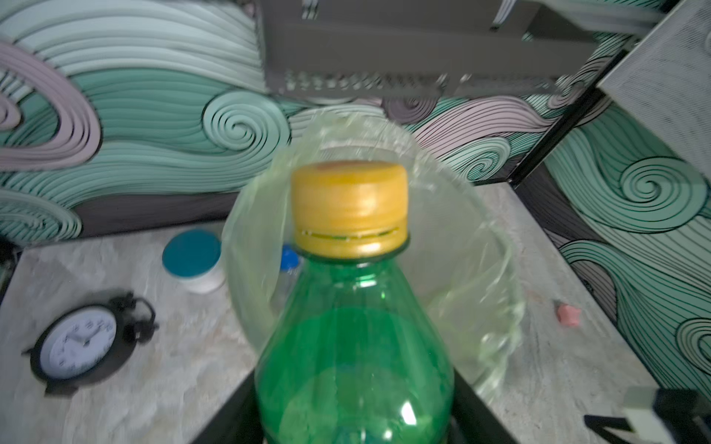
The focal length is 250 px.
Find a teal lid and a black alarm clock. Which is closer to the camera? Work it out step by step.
Teal lid: at (191, 253), depth ≈ 40.2 cm
Black alarm clock: at (87, 343), depth ≈ 36.4 cm
Compare the depths: 36.4 < 40.2
Closer to the camera: black alarm clock
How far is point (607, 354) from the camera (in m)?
0.513
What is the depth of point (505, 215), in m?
0.676
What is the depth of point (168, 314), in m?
0.425
